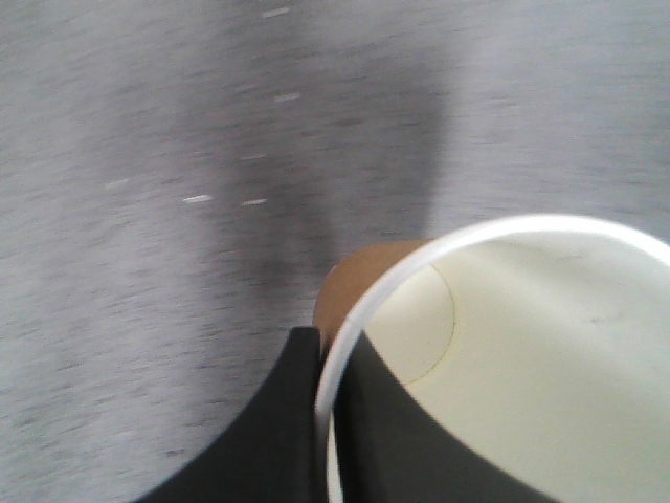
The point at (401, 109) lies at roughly 0.278 m from the camera.
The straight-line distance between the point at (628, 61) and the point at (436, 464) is 0.298 m.
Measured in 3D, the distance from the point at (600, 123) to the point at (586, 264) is 0.200 m.
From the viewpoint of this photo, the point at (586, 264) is 0.120 m away.
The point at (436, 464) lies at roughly 0.066 m from the camera.
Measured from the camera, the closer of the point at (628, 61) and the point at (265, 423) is the point at (265, 423).
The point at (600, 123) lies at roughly 0.285 m from the camera.
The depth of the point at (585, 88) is 0.287 m.
